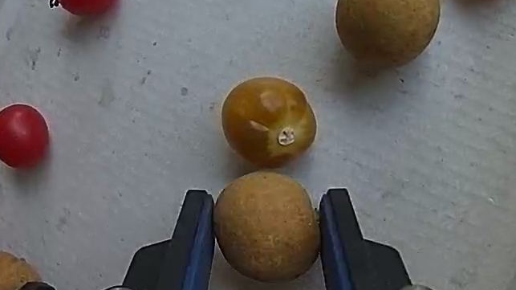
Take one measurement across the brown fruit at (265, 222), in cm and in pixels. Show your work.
Actual span ≈ 2.7 cm
Endpoints: (263, 171), (269, 281)
Span in the image = √((269 - 263)² + (281 - 171)²) = 110 px
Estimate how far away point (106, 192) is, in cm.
15.0
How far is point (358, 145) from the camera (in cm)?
13.0
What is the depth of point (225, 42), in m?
0.146
